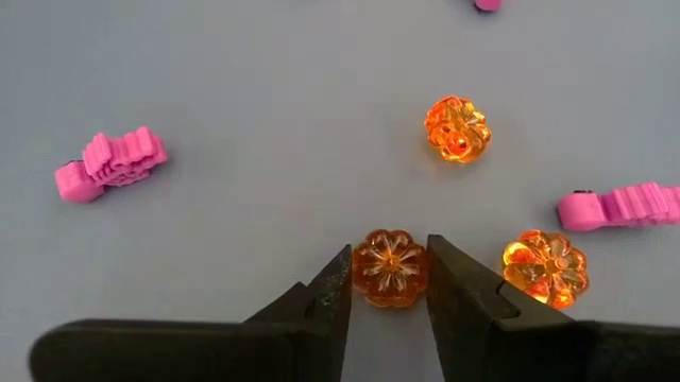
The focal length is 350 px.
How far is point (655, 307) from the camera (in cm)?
10.3
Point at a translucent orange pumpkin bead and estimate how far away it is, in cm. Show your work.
Pixel: (390, 268)
Edge pixels: (390, 230), (390, 308)
Span in the image = 308 - 230 = 78 px
Physical span ≈ 2.2 cm
Depth = focal length * physical span / span in the image = 350 * 2.2 / 78 = 9.9 cm
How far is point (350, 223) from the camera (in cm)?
11.3
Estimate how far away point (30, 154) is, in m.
0.123
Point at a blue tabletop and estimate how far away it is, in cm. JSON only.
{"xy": [245, 85], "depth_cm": 13.4}
